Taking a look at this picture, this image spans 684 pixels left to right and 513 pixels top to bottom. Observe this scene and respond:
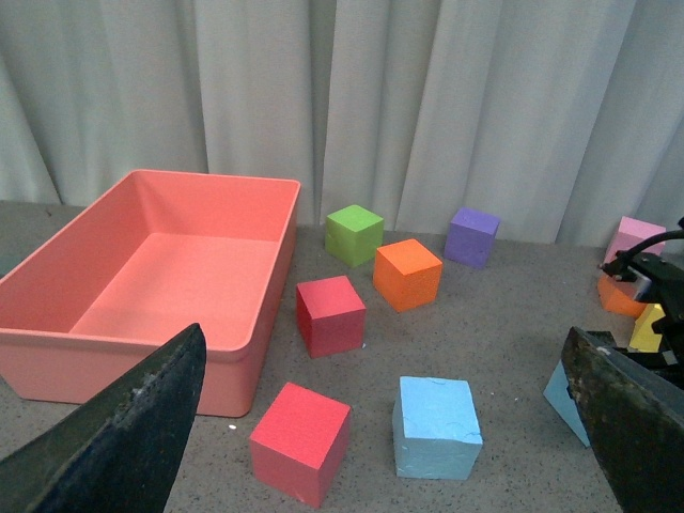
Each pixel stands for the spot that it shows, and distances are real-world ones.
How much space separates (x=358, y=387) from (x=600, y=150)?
51.3cm

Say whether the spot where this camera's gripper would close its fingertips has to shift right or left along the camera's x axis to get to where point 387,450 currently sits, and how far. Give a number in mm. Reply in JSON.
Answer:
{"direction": "right", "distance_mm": 31}

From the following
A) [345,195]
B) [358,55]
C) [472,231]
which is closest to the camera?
[358,55]

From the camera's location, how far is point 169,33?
1.878 feet

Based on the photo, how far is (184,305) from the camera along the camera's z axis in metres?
0.53

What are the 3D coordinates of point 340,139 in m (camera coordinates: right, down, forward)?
(-0.001, -0.180, 0.623)

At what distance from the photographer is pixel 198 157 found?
678 millimetres

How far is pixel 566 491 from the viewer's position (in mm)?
355

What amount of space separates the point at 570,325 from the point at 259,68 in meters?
0.53

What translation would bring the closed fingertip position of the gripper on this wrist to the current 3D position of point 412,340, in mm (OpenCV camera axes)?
(72, 72, 397)

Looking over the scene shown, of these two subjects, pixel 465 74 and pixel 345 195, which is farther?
pixel 345 195

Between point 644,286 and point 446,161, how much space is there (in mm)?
354

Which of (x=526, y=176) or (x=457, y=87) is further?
(x=526, y=176)

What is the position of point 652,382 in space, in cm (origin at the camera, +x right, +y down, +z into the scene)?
(5.8, 2.2, 7.9)

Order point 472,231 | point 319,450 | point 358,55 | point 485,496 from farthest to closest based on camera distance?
point 472,231, point 358,55, point 485,496, point 319,450

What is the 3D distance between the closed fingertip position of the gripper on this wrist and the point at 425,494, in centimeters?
30.5

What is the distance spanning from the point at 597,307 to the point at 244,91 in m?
0.57

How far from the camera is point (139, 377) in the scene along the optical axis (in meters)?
0.08

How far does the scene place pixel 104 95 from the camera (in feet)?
2.10

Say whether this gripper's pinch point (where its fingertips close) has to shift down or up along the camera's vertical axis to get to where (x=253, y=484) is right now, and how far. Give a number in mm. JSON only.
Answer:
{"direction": "down", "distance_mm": 162}

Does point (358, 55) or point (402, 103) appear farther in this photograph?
point (402, 103)

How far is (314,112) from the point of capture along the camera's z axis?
631 millimetres

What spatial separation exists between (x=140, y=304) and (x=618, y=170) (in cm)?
69.7

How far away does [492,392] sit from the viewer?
1.444 ft

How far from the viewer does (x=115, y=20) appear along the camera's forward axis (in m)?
0.55

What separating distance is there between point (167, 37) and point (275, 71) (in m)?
0.15

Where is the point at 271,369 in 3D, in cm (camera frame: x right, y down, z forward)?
(-7.3, 11.2, 45.0)
